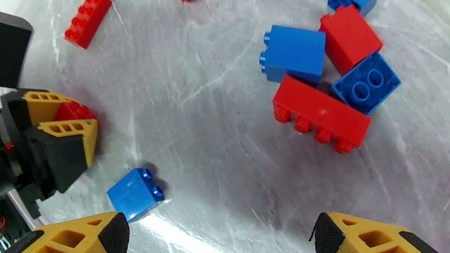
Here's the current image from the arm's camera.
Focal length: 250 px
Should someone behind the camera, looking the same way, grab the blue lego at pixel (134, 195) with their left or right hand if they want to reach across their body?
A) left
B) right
B
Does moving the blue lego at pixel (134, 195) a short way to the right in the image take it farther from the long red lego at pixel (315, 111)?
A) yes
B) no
B
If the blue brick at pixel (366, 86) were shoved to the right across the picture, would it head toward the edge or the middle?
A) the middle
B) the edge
B
